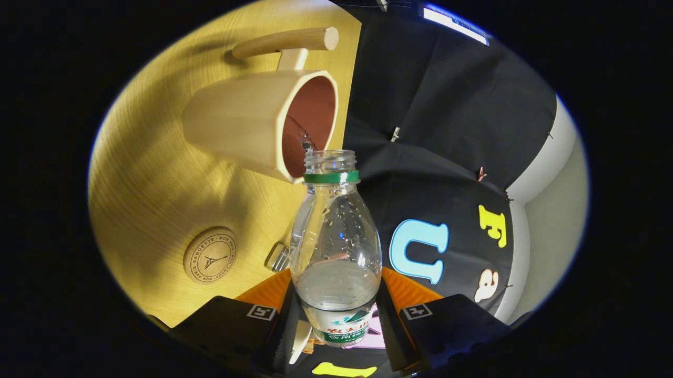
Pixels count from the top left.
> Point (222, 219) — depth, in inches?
8.3 in
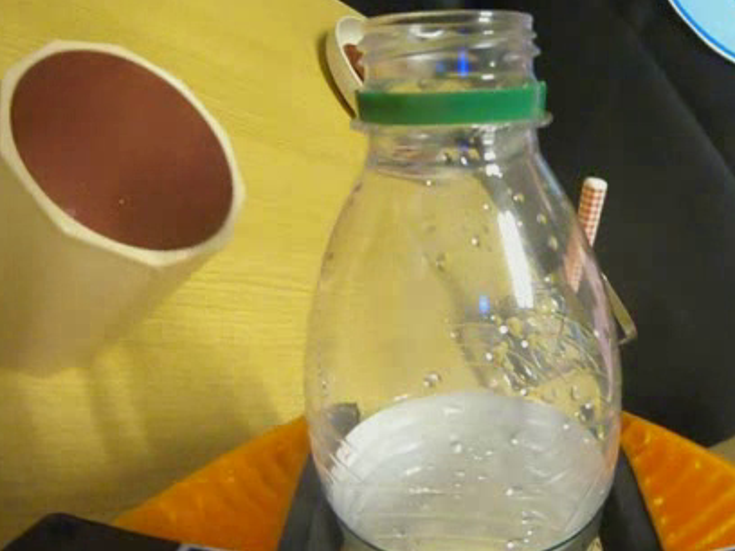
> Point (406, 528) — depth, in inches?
4.1 in
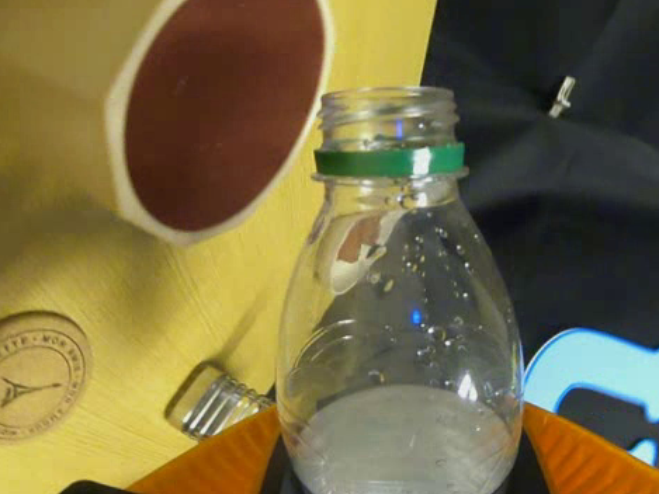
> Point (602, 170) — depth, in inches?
34.0 in
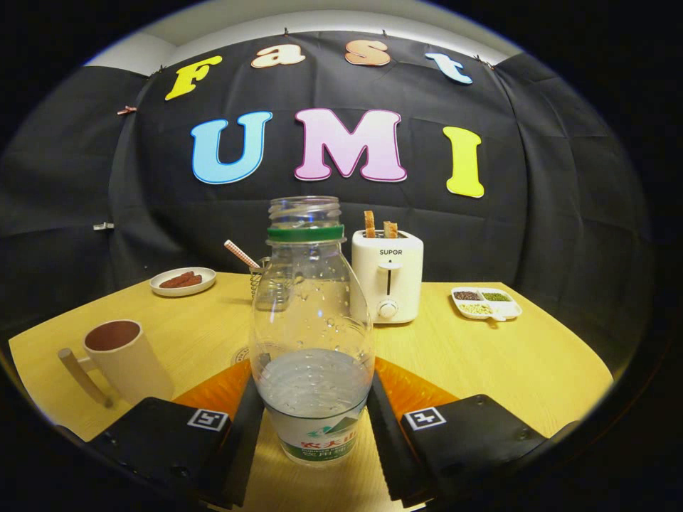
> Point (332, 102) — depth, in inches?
24.4 in
